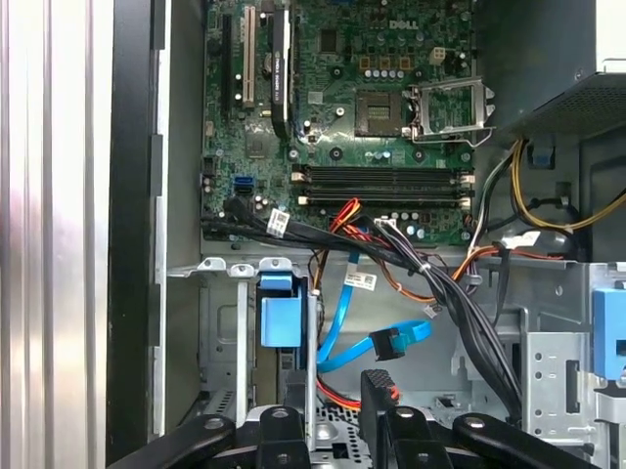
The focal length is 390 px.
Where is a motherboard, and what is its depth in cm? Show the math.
Position in the image: (320, 117)
Opposite edges: (204, 115), (471, 123)
Size in pixels = √((471 − 204)² + (123 − 115)²) = 267 px
Actual size ≈ 24.1 cm
Depth = focal length × actual size / size in pixels = 390 × 24.1 / 267 = 35.2 cm
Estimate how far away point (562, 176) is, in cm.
36.6
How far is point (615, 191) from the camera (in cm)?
33.3
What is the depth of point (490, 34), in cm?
34.0
